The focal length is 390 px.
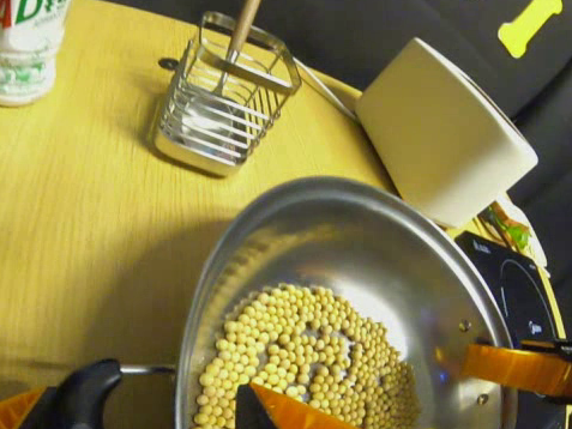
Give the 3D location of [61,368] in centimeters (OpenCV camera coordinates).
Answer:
(-9.5, 8.1, 13.8)

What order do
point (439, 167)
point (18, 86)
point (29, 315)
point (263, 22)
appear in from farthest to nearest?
point (263, 22)
point (439, 167)
point (18, 86)
point (29, 315)

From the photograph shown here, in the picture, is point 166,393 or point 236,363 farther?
point 236,363

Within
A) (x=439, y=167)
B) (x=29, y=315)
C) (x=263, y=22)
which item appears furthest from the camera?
(x=263, y=22)

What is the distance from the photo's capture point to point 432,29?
59.6 centimetres

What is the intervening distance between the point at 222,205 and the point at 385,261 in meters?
0.13

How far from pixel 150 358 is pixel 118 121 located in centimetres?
19.7

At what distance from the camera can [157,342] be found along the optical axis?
0.18 meters

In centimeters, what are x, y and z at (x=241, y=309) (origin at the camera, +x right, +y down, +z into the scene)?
(-2.4, 6.4, 22.2)

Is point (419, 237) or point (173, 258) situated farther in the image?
point (419, 237)

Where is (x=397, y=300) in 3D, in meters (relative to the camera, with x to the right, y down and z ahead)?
(0.092, 0.073, 0.290)

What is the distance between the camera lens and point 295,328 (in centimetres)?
23.7

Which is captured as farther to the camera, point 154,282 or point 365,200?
point 365,200

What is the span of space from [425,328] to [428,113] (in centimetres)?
26.9

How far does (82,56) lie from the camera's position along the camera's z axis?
29.1 cm

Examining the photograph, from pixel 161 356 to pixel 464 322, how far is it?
23.5 cm

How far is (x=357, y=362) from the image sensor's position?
25.2 cm

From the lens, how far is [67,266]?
170mm

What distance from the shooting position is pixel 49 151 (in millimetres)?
206

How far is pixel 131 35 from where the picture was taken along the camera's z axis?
36.7 centimetres

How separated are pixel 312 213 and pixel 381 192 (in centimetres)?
5.6

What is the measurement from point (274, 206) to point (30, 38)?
19.1cm

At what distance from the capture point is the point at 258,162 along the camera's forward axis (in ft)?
1.07
